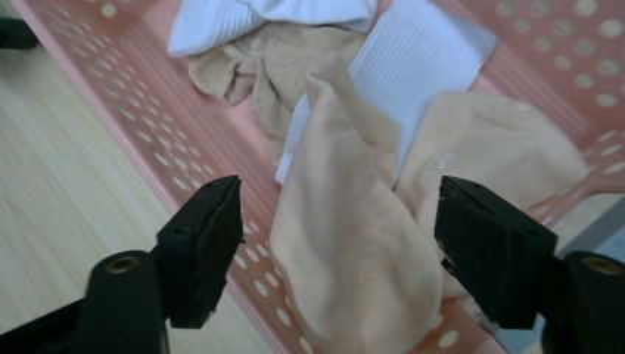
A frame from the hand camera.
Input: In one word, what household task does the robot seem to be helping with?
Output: Laundry
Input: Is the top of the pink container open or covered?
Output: Open
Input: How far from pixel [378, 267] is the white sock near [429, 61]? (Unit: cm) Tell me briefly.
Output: Approximately 12.8 centimetres.
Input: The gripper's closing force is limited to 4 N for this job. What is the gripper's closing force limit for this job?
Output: The closing force limit is 4 N.
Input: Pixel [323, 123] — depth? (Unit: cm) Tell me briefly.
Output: I'd say 15.2 centimetres.
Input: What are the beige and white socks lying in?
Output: A pink basket with holes
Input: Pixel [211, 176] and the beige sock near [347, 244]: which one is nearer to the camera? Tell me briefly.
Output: The beige sock near [347, 244] is in front.
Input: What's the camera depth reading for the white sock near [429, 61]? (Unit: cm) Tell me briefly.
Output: Approximately 19.5 centimetres.
